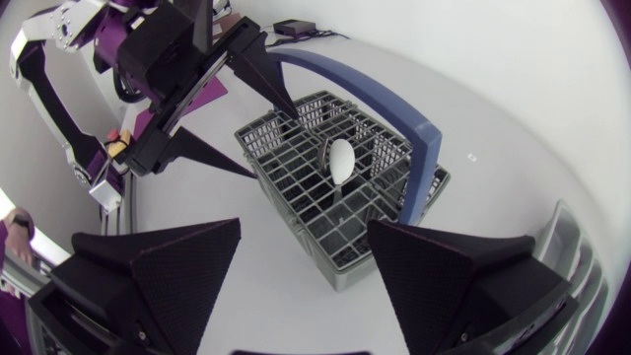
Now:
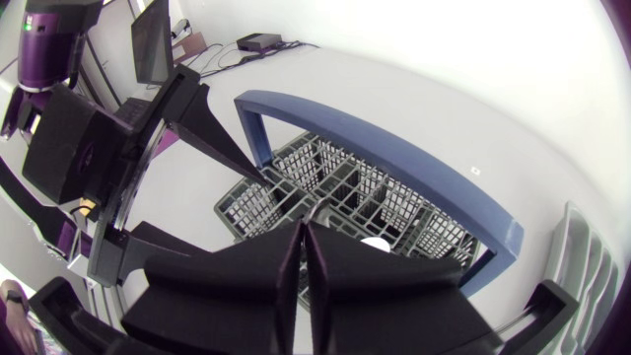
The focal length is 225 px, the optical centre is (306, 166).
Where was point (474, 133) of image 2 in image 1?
[478, 128]
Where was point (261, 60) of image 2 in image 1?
[294, 44]
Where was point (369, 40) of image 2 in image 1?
[394, 37]
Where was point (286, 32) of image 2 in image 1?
[320, 21]
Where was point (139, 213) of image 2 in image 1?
hidden
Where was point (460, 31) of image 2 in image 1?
[477, 35]
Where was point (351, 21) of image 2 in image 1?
[380, 17]
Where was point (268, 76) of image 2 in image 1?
hidden
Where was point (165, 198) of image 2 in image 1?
hidden
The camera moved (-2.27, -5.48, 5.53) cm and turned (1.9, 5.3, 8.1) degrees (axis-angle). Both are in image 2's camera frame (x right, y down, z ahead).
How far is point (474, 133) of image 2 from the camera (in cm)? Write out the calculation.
Same point in image 1: (478, 128)
Lens distortion: too large to triangulate
Depth ~ 37.9 cm
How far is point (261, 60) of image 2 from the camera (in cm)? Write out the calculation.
Same point in image 1: (294, 44)
Lens distortion: too large to triangulate
Depth ~ 81.1 cm
